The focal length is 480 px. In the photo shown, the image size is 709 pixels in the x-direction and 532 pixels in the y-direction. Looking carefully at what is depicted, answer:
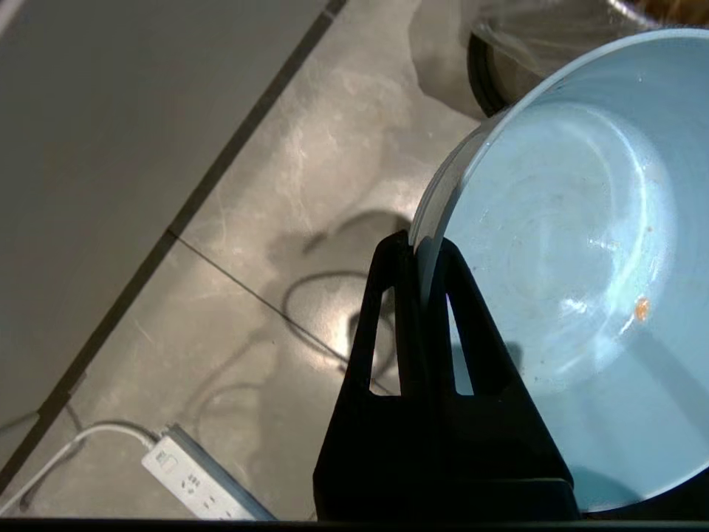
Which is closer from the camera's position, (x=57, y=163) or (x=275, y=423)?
(x=57, y=163)

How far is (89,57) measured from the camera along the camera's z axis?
0.28 m

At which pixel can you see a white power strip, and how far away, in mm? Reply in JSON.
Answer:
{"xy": [196, 481], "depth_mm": 637}

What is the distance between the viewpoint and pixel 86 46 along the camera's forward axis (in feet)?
0.91

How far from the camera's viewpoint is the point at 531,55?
408 mm

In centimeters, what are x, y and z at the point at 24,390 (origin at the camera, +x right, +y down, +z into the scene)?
(-32.6, 12.3, 48.4)

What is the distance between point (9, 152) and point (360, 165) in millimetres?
419

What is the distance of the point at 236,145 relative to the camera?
64.0 centimetres

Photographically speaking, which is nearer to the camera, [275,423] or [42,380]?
[42,380]

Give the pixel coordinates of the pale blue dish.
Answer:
[632, 243]

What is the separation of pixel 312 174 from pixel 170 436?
0.39 meters

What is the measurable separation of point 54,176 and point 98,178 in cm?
4.5

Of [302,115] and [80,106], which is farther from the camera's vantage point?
[302,115]

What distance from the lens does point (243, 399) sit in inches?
25.64

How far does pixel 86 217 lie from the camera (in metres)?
0.38

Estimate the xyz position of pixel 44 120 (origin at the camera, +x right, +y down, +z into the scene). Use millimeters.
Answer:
(-178, -84, 283)

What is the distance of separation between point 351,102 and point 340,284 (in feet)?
0.78

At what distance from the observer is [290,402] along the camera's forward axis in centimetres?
65.2

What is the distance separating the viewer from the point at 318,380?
65.0cm
